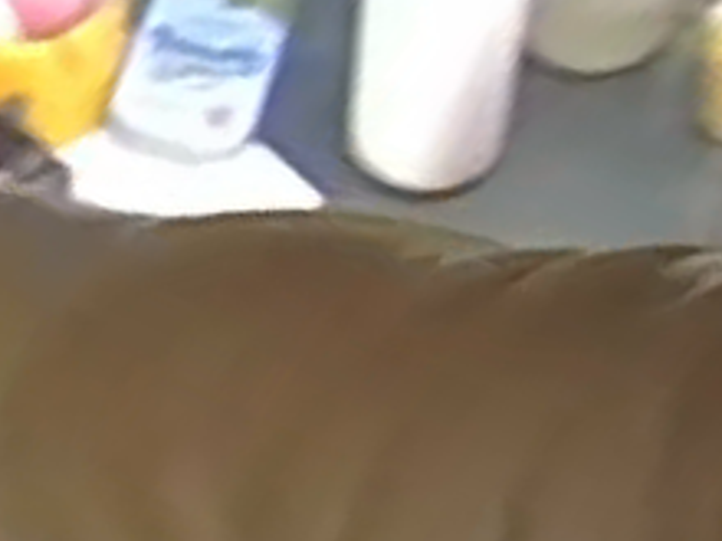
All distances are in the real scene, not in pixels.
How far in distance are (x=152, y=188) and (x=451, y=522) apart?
703 millimetres

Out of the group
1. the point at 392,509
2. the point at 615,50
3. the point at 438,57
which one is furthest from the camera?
the point at 615,50

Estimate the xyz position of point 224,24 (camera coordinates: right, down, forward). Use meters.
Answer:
(-0.061, -0.111, 1.037)

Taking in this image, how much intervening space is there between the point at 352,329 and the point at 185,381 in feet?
0.08

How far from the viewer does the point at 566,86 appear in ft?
3.54

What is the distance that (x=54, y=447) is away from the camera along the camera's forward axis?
0.33 meters

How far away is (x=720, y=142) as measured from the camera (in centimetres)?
105.8

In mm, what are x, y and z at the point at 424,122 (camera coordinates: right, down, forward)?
(27, -63, 988)

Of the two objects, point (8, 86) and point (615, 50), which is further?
point (615, 50)

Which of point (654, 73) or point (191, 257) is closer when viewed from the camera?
point (191, 257)

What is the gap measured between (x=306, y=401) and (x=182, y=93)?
2.290ft

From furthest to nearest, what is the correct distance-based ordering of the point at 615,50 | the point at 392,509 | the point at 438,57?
the point at 615,50
the point at 438,57
the point at 392,509

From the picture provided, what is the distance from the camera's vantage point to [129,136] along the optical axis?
100.5 cm

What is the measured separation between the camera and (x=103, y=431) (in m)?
0.33

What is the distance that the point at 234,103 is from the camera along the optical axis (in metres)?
1.00

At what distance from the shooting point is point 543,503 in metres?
0.30

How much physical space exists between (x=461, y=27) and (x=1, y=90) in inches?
7.77

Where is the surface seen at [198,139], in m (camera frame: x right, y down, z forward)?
(-0.071, -0.058, 1.010)

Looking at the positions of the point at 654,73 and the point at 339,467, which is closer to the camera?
the point at 339,467

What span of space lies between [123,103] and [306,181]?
8.8cm

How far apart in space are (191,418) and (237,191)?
695mm

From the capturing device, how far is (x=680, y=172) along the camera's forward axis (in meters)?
1.06

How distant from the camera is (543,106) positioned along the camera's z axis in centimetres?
106.7
